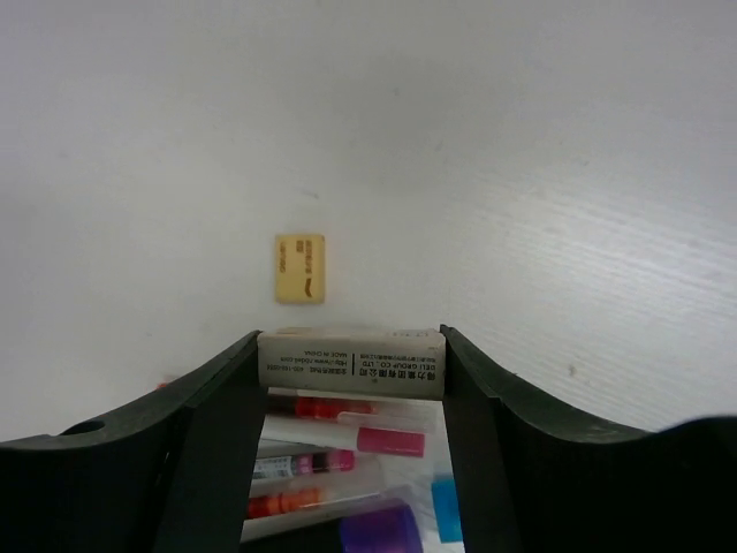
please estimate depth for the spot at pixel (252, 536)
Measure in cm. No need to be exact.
It's about 22 cm away.

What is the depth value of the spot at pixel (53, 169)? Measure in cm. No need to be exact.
Roughly 25 cm.

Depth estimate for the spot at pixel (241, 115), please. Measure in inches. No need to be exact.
9 in from the camera.

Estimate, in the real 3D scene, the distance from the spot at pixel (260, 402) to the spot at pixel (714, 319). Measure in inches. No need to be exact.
Straight line: 7 in.

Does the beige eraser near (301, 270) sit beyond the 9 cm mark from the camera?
yes

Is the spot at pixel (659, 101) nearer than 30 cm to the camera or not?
yes

